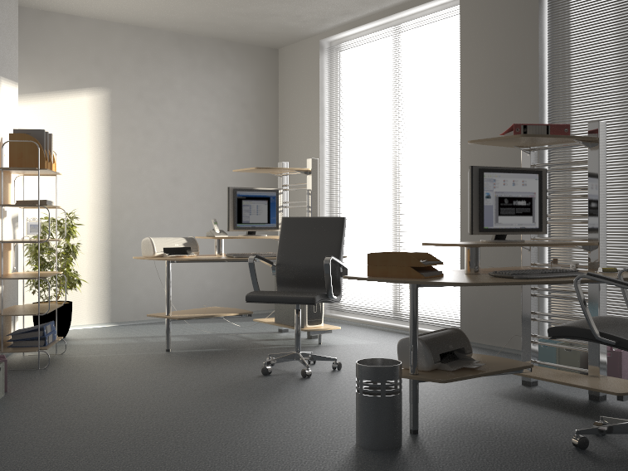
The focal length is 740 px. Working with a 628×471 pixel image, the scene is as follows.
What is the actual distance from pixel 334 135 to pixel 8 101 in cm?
328

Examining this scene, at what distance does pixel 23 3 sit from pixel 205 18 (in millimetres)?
1636

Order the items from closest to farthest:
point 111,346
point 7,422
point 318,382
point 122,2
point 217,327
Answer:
1. point 7,422
2. point 318,382
3. point 111,346
4. point 122,2
5. point 217,327

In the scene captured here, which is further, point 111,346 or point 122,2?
point 122,2

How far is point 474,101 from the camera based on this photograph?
594 cm

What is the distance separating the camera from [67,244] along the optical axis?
6.57m

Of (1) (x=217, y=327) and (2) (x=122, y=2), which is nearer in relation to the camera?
(2) (x=122, y=2)

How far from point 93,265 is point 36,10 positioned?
8.01 ft

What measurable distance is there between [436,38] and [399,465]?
4376 mm

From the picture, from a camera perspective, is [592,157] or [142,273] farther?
[142,273]

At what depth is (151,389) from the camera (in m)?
4.46

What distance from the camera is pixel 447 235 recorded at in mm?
6464

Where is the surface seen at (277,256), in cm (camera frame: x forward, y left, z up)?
(527, 26, -15)

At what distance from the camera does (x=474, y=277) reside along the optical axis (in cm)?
356

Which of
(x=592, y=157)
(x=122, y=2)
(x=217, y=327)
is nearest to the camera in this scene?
(x=592, y=157)

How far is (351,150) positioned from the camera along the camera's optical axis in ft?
24.8

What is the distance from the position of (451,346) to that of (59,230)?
4260mm

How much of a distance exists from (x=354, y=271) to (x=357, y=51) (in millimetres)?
2238

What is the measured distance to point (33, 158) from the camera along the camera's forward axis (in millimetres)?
5239

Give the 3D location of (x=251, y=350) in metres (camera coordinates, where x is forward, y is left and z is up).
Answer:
(5.82, 0.49, -0.90)

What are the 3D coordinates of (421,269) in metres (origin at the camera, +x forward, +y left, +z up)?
(3.72, -0.55, -0.17)

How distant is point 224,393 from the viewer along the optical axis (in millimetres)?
4340

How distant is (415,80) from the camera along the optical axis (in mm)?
6644
